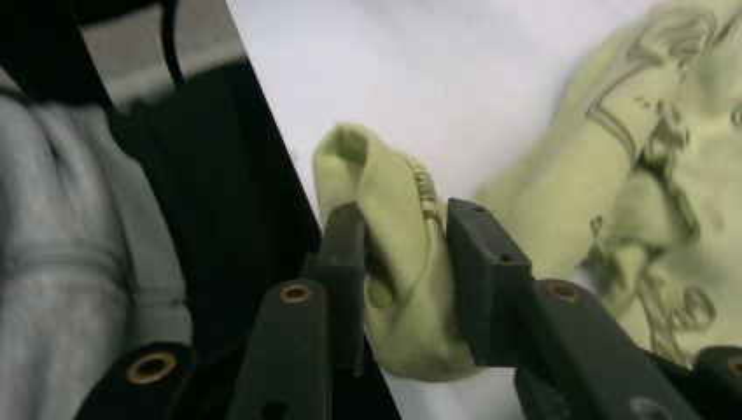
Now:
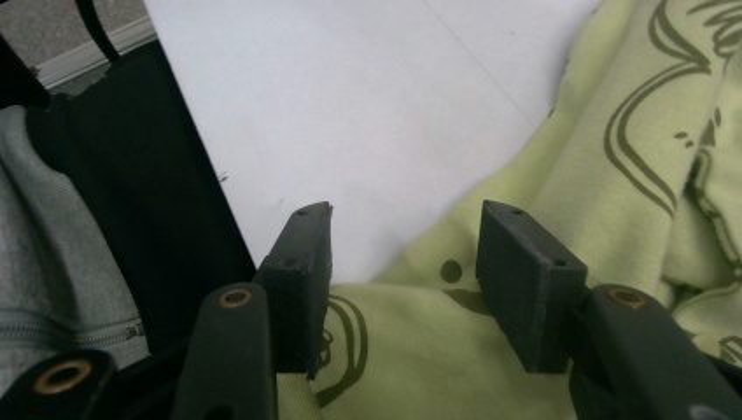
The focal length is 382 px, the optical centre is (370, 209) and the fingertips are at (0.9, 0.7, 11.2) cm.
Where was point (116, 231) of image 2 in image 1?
[174, 213]
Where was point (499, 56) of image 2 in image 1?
[516, 83]
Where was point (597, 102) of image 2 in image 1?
[584, 101]
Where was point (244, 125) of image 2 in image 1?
[313, 120]
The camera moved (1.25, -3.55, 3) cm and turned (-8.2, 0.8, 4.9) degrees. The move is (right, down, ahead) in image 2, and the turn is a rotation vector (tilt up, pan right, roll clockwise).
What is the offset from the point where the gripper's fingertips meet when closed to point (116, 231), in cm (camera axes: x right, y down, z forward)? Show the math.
Same point in image 1: (174, 213)
Lens distortion: small
Corrected for the turn = (174, 213) rotated by (8.2, -0.8, -4.9) degrees = (165, 175)
Shift in y = 175 - 231 = -56 px
Pixels from centre = 175 - 209 = -34 px
Depth = (focal length · move down - pixels from centre · move ahead) / shift = (382 · (-3.55) - (-34) · 3) / (-56) = (-1356.1 - (-102)) / (-56) = -1254.1 / (-56) = 22.4 cm
Right of the camera ≈ -15.0 cm
Down from the camera ≈ 1.4 cm
From the fingertips = (right, down, depth) - fingertips = (-15.0, 1.4, 22.4) - (0.9, 0.7, 11.2) = (-15.9, 0.7, 11.2) cm
Between the fingers? no
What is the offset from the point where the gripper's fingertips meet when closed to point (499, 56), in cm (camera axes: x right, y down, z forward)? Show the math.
Same point in image 1: (516, 83)
Lens distortion: small
Corrected for the turn = (516, 83) rotated by (8.2, -0.8, -4.9) degrees = (505, 7)
Shift in y = 7 - 56 = -49 px
Pixels from centre = 7 - 209 = -202 px
Depth = (focal length · move down - pixels from centre · move ahead) / shift = (382 · (-3.55) - (-202) · 3) / (-49) = (-1356.1 - (-606)) / (-49) = -750.1 / (-49) = 15.3 cm
Right of the camera = (x - centre x) · depth / focal length = (499 - 370) · 15.3 / 382 = 5.2 cm
Down from the camera = (y - centre y) · depth / focal length = (56 - 209) · 15.3 / 382 = -6.1 cm
From the fingertips = (right, down, depth) - fingertips = (5.2, -6.1, 15.3) - (0.9, 0.7, 11.2) = (4.3, -6.8, 4.1) cm
Between the fingers? no
